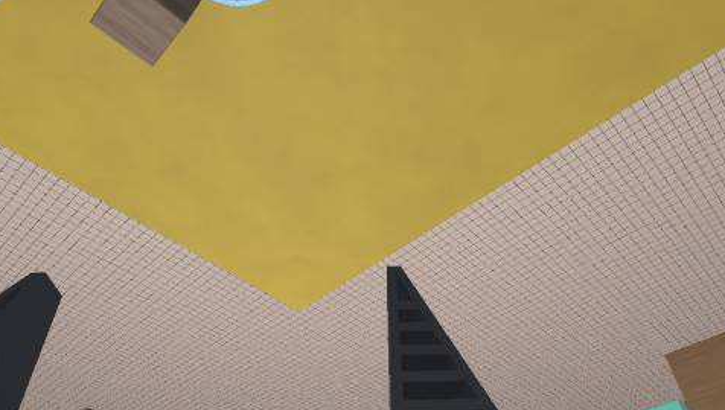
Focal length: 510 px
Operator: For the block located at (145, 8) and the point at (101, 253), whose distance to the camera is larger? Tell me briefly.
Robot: The point at (101, 253) is farther.
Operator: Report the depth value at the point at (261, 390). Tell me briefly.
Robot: Estimated at 2.23 m.
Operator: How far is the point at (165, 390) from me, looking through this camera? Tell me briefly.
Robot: Around 2.24 m.
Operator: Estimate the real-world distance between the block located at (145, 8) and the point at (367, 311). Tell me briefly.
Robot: 1.55 m or so.
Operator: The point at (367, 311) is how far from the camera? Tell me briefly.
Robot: 1.82 m from the camera.
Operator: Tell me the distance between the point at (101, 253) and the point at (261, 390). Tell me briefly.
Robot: Looks like 0.95 m.
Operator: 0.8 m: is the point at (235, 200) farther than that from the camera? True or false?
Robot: false
